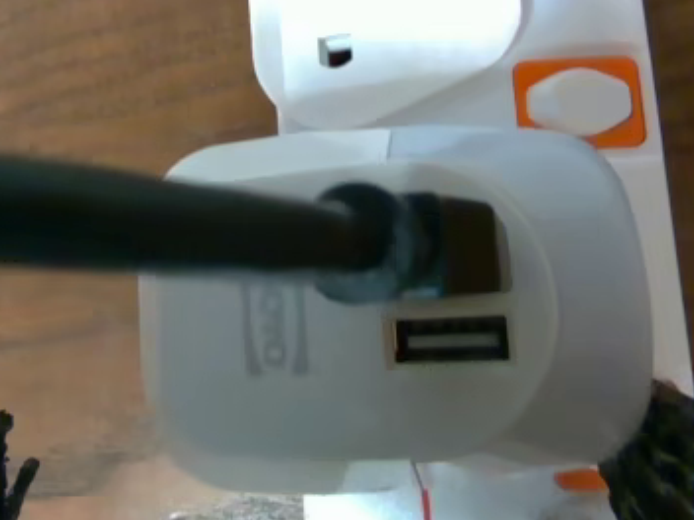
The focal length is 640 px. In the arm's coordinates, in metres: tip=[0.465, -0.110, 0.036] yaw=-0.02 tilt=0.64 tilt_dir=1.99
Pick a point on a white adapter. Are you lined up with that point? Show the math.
White adapter: pixel (314, 390)
Spot straight below the gripper: (274, 452)
Error right in the picture ≈ 0.009 m
Error up in the picture ≈ 0.010 m
Picture right, in the arm's axes = (cos(yaw), sin(yaw)) = (cos(-0.02), sin(-0.02)) = (1.000, -0.020)
Picture up, in the arm's axes = (-sin(yaw), cos(yaw)) = (0.020, 1.000)
Move = error right × picture right + error up × picture up = 0.009 × (1.000, -0.020) + 0.010 × (0.020, 1.000) = (0.009, 0.010) m
Goal = tip + move = (0.465, -0.110) + (0.009, 0.010) = (0.474, -0.100) m
Length of the move = √(0.009² + 0.010²) = 0.013 m
Lined up (within 0.02 m)? 0.013 < 0.02, so yes
